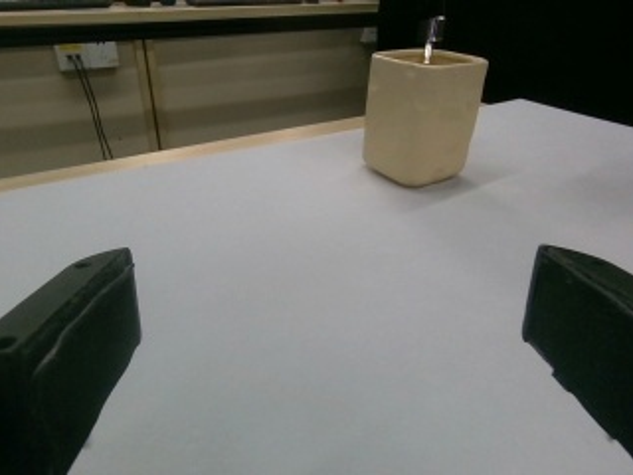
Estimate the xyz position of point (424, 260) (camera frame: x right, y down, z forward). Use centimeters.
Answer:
(7.5, 1.6, 30.7)

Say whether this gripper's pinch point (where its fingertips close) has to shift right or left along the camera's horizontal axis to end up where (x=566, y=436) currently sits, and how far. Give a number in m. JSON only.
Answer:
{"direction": "right", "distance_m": 0.107}

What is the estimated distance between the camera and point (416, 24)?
1.353 meters

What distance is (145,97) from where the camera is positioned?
4.622 ft

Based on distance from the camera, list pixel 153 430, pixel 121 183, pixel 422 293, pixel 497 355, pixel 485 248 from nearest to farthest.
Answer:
1. pixel 153 430
2. pixel 497 355
3. pixel 422 293
4. pixel 485 248
5. pixel 121 183

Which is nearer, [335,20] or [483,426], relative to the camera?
[483,426]

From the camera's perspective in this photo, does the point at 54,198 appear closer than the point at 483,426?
No

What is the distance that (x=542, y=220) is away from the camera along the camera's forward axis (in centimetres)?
36.3

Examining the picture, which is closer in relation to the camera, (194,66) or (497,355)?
(497,355)

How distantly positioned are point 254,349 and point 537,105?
63.9 centimetres

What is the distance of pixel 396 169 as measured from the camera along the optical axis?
401mm

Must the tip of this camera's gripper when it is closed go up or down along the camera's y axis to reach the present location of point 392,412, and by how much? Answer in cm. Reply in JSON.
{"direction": "down", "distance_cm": 7.3}

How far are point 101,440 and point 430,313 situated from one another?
0.184 meters

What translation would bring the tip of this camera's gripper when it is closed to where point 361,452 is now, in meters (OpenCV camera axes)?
(0.016, 0.083, 0.068)

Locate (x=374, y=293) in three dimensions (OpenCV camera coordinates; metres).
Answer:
(0.036, 0.035, 0.272)

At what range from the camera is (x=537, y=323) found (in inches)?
3.71

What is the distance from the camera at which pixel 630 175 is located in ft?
1.491

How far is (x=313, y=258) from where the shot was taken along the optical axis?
0.303 metres

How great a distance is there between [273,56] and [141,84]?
0.518 metres

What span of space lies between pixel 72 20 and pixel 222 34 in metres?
0.358

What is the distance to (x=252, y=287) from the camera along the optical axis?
271 mm

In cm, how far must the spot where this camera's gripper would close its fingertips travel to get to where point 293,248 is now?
20.1

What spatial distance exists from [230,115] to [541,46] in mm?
1044

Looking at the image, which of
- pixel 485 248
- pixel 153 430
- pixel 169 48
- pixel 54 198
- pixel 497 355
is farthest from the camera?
pixel 169 48

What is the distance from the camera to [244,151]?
472 mm

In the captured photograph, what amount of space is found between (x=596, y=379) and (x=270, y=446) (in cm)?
14.0

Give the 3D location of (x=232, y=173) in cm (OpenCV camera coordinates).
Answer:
(-8.4, -6.4, 42.3)
